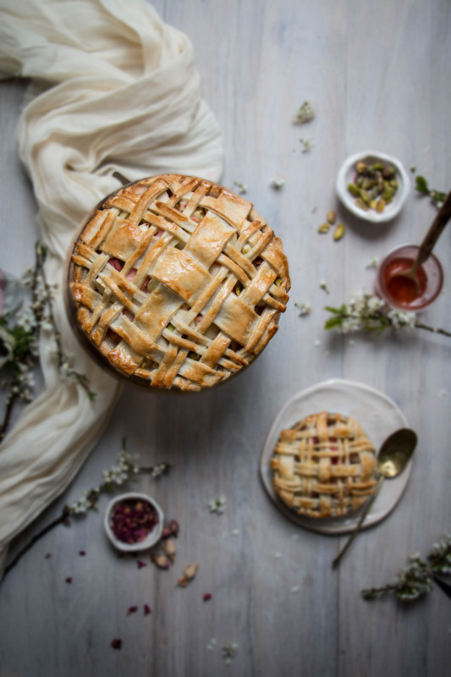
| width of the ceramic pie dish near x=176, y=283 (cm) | 19 |
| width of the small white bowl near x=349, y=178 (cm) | 8 |
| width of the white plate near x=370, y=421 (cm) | 17 |
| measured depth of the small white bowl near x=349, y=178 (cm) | 80 |
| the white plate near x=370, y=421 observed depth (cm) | 80 |
